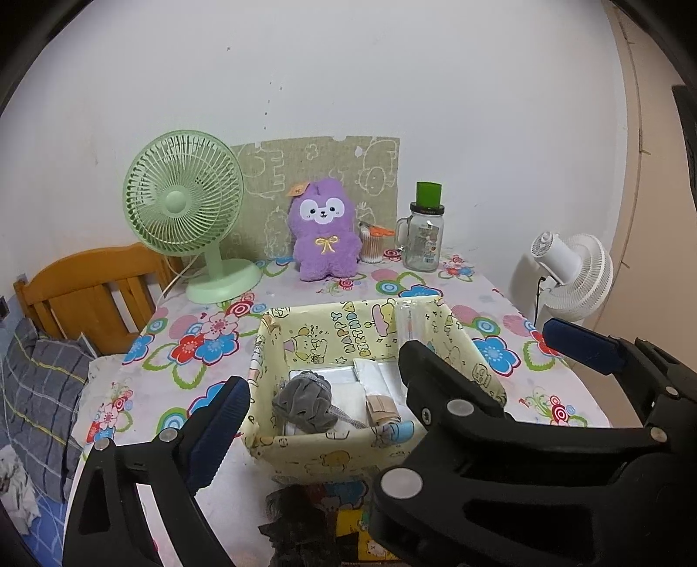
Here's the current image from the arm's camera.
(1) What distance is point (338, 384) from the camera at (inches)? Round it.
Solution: 11in
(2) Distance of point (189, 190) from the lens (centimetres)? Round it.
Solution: 32cm
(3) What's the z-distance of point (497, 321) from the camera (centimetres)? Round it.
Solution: 41cm
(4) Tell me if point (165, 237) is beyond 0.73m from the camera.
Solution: no
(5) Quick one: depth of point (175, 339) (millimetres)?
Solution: 376mm
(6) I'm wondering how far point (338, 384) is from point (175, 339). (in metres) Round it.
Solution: 0.30m
